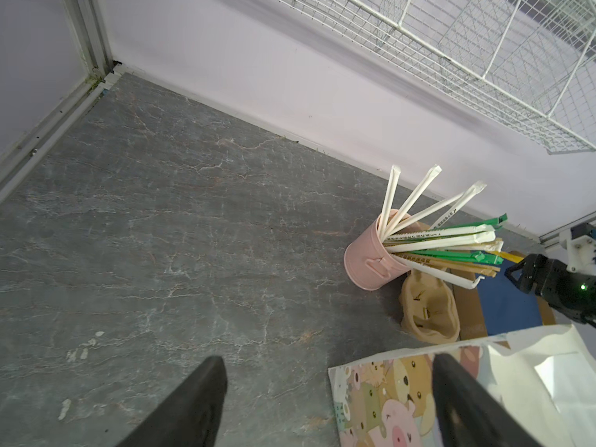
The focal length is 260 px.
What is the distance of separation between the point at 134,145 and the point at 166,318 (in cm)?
27.3

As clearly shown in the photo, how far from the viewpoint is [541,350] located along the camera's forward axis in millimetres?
182

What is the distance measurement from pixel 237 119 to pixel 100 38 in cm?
25.5

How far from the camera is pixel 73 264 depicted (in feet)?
1.188

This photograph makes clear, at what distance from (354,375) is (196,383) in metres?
0.281

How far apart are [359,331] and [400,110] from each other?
0.406m

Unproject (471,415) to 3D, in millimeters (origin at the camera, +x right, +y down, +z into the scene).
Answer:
(46, 48, 66)

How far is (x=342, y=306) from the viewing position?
43.7 centimetres

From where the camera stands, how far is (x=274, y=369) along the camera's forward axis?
36.9 cm

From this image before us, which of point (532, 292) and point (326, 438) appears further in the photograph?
point (532, 292)

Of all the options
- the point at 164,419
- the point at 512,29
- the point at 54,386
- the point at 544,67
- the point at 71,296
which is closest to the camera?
the point at 164,419

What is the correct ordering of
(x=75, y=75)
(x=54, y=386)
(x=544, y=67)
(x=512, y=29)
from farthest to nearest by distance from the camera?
(x=75, y=75)
(x=544, y=67)
(x=512, y=29)
(x=54, y=386)

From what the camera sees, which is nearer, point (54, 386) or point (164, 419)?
point (164, 419)

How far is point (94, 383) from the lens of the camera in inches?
12.45

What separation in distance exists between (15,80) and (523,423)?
26.51 inches

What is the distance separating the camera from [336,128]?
0.574 m

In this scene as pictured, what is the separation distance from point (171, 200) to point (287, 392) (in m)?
0.316

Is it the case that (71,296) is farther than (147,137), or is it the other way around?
(147,137)

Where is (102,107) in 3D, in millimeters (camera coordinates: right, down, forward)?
(-323, -183, 476)

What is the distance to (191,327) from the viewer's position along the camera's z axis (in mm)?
365

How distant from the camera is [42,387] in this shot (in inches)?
11.99

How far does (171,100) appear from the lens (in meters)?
0.526

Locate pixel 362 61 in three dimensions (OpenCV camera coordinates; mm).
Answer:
(118, -271, 461)
